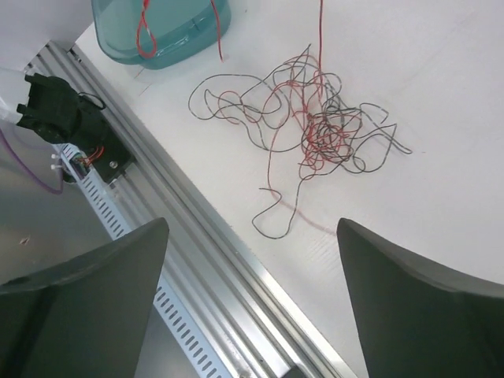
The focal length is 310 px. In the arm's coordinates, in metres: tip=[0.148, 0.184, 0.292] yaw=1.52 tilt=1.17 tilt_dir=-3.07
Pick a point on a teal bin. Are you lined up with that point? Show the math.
Teal bin: pixel (183, 25)
Spot straight below the gripper: (312, 260)
Gap right in the picture: about -0.167 m
Gap up in the picture: about 0.350 m
Picture right, in the arm's axes = (cos(yaw), sin(yaw)) = (cos(1.52), sin(1.52)) = (0.051, 0.999)
Picture up, in the arm's axes = (-sin(yaw), cos(yaw)) = (-0.999, 0.051)
Move = gap right * picture right + gap up * picture up = -0.167 * (0.051, 0.999) + 0.350 * (-0.999, 0.051) = (-0.358, -0.149) m
New position = tip + move = (0.148, 0.184) + (-0.358, -0.149) = (-0.210, 0.035) m
Length of the move = sqrt((-0.358)^2 + (-0.149)^2) = 0.388 m
Lined up (within 0.02 m)? 0.388 >= 0.02, so no
